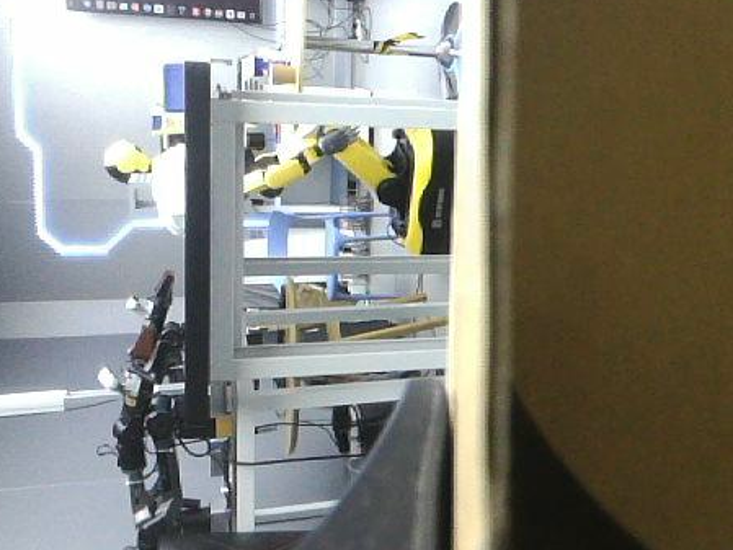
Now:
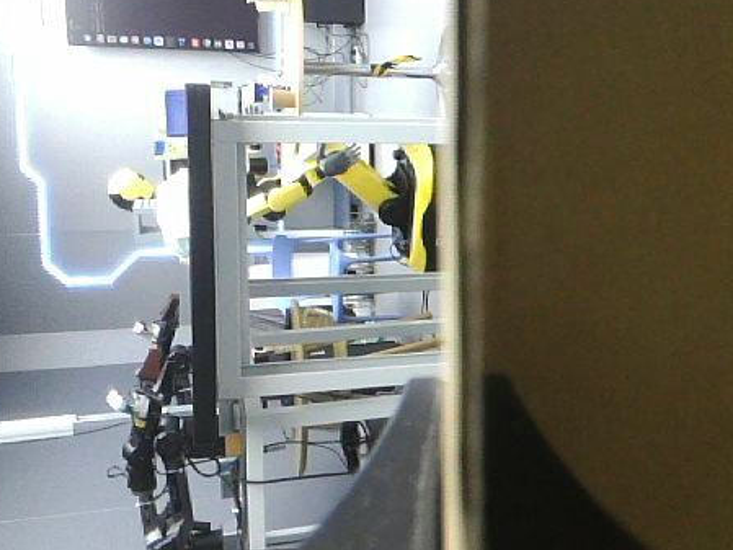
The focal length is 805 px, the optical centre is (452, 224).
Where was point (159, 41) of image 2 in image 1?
[159, 9]
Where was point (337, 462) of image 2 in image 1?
[327, 445]
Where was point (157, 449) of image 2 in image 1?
[148, 428]
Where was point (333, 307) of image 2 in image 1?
[328, 284]
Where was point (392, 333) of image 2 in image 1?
[386, 315]
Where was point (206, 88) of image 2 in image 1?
[206, 66]
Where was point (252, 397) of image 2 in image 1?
[244, 379]
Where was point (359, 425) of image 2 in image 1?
[351, 408]
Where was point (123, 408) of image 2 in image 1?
[114, 387]
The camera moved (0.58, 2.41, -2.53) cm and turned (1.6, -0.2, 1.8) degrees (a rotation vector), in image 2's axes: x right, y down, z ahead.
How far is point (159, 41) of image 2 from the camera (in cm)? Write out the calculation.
Same point in image 1: (159, 9)
Lens distortion: small
Corrected for the turn = (159, 9) rotated by (-1.6, 0.2, -1.8) degrees = (158, 42)
Disparity in x = 158 − 159 = -1 px, too small to triangulate
Depth ≈ 532.7 cm
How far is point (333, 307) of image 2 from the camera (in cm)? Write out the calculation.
Same point in image 1: (328, 284)
Lens distortion: small
Corrected for the turn = (328, 284) rotated by (-1.6, 0.2, -1.8) degrees = (333, 310)
Disparity in y = 310 − 307 = 3 px, too small to triangulate
Depth ≈ 421.5 cm
